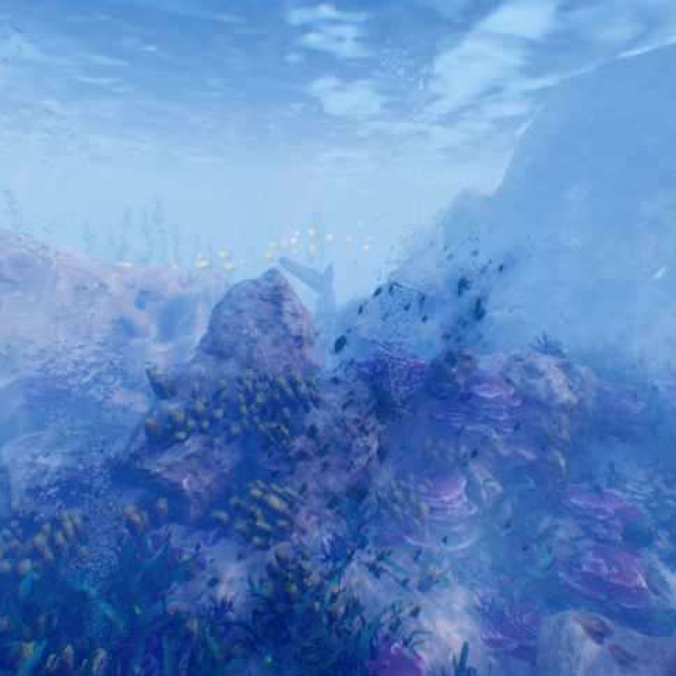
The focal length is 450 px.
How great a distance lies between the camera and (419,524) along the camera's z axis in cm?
723

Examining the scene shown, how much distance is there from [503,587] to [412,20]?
53.4 feet

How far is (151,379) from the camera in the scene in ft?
26.8

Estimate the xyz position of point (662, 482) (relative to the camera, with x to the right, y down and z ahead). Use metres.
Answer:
(6.46, 2.85, 8.85)

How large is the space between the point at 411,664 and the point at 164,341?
37.7 feet

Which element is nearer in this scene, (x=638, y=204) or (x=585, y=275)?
(x=638, y=204)

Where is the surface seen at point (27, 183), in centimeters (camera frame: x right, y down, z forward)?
(-4668, -2335, 6746)

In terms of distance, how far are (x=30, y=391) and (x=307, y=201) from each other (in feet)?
150

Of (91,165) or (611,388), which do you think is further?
(91,165)

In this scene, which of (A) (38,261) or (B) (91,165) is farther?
(B) (91,165)

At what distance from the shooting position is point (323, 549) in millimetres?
7159

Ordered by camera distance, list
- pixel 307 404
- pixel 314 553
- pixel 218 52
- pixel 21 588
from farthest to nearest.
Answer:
pixel 218 52 > pixel 307 404 > pixel 314 553 > pixel 21 588

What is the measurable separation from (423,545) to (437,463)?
1.49 m

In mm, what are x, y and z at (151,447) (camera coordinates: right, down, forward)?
(-3015, 1763, 7374)

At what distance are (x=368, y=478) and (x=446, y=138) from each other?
29518 millimetres

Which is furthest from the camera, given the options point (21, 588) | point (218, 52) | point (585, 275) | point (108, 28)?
point (585, 275)

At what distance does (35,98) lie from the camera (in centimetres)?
2438

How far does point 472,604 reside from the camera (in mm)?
6831

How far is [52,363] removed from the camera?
38.4ft

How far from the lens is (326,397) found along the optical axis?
829 cm

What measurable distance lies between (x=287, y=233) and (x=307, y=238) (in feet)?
11.0

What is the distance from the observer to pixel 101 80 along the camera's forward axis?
2118 cm

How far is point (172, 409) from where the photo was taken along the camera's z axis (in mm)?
7438
